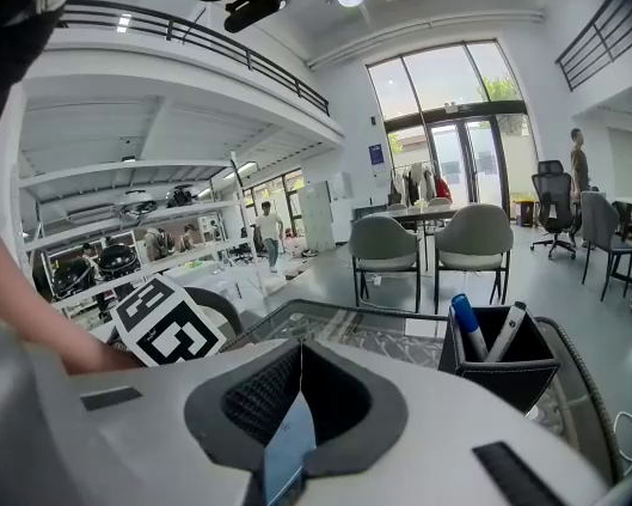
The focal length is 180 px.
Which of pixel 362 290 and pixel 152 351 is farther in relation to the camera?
pixel 362 290

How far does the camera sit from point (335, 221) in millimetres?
4558

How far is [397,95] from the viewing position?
3386mm

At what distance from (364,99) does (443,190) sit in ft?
9.449

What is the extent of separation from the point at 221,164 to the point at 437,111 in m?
4.647

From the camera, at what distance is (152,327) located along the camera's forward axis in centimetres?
10.6

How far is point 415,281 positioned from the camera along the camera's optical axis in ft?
6.016

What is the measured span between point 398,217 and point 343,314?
4.128 feet

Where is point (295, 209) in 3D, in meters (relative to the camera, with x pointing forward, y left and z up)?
(5.648, 0.640, 1.378)

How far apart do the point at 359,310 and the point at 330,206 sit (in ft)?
14.179

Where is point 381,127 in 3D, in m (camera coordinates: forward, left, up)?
(3.689, -1.600, 2.951)

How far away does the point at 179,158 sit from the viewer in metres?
2.970

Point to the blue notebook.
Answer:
(290, 449)

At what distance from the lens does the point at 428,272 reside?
1.944m

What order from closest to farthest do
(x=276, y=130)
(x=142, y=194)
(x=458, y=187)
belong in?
(x=142, y=194), (x=276, y=130), (x=458, y=187)

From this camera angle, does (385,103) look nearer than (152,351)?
No

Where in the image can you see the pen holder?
(499, 353)

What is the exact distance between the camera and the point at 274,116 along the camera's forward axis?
2267 mm

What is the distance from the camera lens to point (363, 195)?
434.1 centimetres
